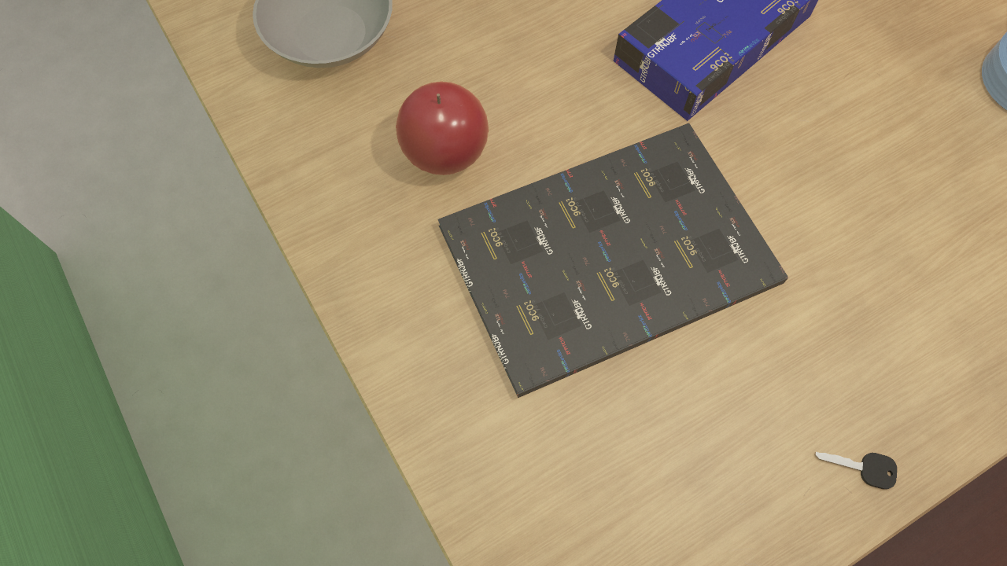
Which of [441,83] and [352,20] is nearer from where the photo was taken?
[441,83]

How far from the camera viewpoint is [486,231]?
636mm

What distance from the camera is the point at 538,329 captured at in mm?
602

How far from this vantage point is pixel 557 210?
2.112 feet

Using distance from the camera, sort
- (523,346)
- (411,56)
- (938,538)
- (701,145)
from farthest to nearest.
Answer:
(938,538) > (411,56) > (701,145) > (523,346)

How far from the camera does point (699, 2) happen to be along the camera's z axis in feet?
2.293

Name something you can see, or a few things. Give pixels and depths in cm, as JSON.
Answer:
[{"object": "bowl", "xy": [321, 28], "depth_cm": 73.0}, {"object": "book", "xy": [607, 257], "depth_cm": 62.7}]

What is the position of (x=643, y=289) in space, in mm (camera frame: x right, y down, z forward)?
(110, 5, 615)

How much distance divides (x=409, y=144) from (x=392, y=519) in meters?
0.713

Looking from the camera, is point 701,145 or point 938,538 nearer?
point 701,145

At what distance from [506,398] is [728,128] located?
313 mm

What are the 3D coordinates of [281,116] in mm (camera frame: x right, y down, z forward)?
(-197, -147, 695)

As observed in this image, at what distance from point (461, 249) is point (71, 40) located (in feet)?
4.193

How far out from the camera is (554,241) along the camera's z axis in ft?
2.074

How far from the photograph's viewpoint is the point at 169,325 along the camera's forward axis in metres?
1.284

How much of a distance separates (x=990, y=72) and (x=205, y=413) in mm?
1112

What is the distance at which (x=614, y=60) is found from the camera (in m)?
0.716

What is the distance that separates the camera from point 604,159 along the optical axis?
663mm
